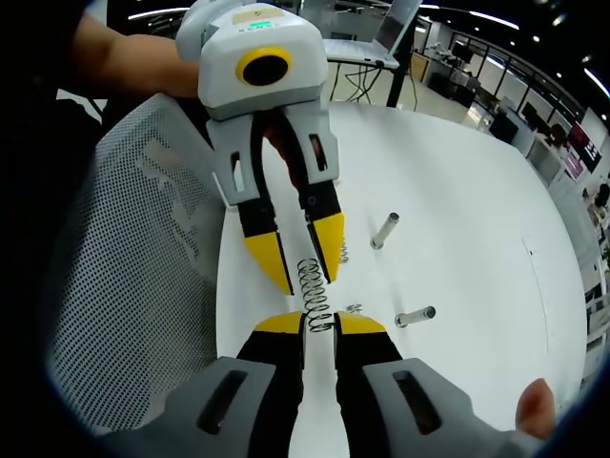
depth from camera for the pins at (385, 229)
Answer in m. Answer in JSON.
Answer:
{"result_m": 0.20}
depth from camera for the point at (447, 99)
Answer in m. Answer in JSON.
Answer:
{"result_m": 3.14}
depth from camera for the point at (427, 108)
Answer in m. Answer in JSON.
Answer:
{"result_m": 2.41}
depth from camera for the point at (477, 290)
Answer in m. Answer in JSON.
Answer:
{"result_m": 0.21}
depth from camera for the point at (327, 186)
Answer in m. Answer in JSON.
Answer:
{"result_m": 0.13}
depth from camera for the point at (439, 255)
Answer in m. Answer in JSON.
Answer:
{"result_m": 0.23}
